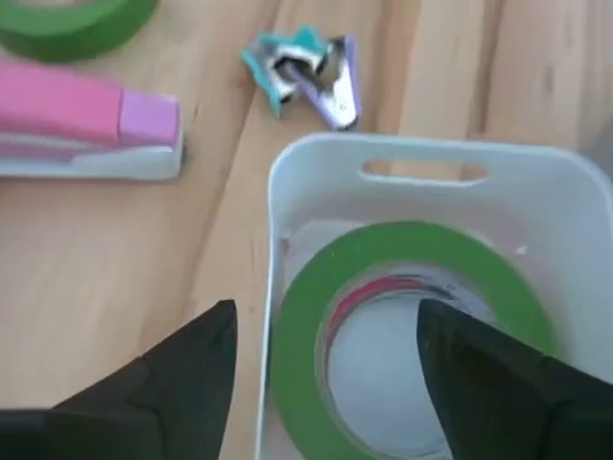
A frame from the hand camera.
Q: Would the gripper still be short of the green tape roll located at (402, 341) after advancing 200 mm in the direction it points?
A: no
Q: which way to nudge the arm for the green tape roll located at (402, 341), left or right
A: Right.
